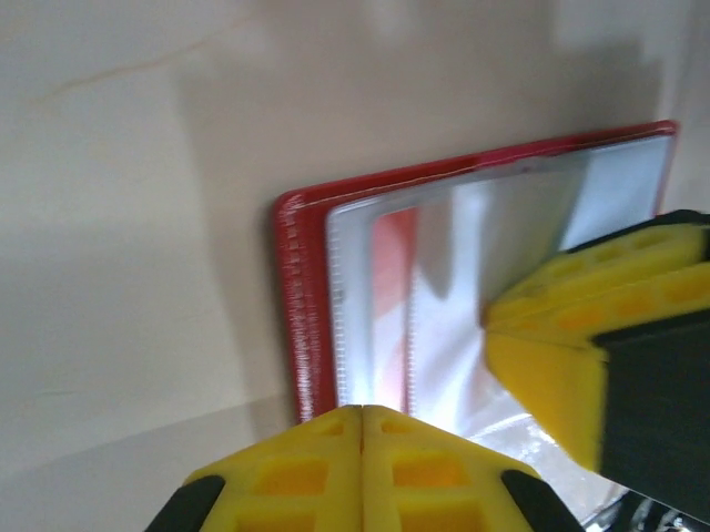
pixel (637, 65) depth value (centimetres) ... 14.7
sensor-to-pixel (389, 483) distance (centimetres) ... 6.2
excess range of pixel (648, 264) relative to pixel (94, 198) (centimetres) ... 3.6
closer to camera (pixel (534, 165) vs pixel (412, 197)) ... pixel (412, 197)
